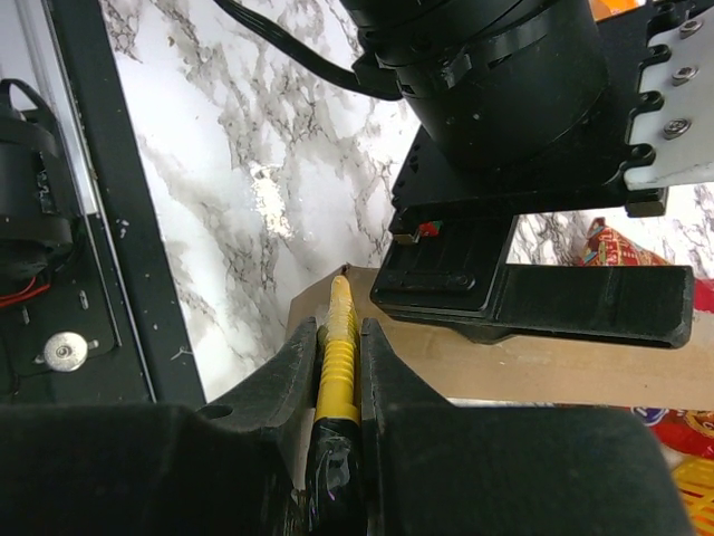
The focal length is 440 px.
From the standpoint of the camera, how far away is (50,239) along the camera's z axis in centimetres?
23.4

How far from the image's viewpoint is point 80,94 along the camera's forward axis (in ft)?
1.187

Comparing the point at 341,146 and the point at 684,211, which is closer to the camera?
the point at 341,146

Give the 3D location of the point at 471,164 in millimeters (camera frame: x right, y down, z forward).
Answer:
(36, -34, 142)

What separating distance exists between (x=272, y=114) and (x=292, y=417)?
37.3cm

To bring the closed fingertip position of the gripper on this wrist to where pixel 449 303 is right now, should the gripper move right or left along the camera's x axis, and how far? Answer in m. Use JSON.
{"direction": "right", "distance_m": 0.036}

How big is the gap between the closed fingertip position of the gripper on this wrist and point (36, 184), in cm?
19.9

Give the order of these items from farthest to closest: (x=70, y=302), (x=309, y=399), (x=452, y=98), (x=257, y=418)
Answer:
(x=70, y=302)
(x=452, y=98)
(x=309, y=399)
(x=257, y=418)

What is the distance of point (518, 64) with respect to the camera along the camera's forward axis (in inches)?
4.38

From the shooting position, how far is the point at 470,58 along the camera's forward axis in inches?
4.32

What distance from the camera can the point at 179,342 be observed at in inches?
14.17

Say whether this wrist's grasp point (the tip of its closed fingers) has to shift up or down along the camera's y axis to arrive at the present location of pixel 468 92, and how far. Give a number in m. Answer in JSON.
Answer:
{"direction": "up", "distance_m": 0.068}

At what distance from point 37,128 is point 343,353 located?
0.783 feet

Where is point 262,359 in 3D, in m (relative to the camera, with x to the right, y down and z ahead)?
(-0.083, 0.076, 0.376)

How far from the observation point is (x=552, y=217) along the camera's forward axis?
1.566ft

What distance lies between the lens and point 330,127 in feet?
1.369

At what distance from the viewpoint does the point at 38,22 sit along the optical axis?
0.357m

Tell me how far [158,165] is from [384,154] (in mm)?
205

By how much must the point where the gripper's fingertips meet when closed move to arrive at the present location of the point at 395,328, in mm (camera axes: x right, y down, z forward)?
(23, 9, 63)

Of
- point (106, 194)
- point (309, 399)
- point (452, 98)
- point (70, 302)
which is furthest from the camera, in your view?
point (106, 194)

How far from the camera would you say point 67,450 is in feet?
0.108

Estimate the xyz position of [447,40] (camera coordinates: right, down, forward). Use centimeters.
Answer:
(2.2, -5.6, 10.7)

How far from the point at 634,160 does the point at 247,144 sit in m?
0.340

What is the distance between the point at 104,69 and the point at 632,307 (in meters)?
0.425

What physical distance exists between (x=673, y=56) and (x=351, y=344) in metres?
0.124

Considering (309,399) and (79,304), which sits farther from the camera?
(79,304)

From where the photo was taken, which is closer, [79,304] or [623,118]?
[623,118]
